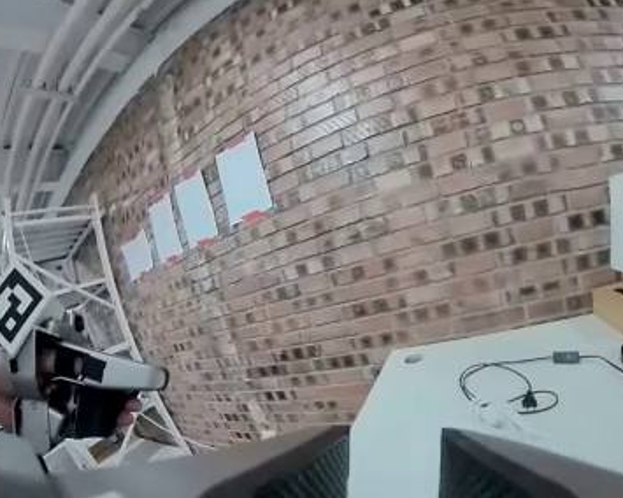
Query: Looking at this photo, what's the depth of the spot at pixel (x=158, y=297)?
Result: approx. 1.424 metres
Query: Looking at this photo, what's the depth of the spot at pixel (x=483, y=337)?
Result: approx. 0.641 metres
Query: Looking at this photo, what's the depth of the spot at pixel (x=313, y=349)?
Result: approx. 0.963 metres
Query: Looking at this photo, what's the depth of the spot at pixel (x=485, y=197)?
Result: approx. 0.643 metres
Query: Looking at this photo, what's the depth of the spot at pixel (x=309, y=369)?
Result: approx. 0.982 metres
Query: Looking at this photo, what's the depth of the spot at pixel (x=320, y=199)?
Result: approx. 0.900 metres
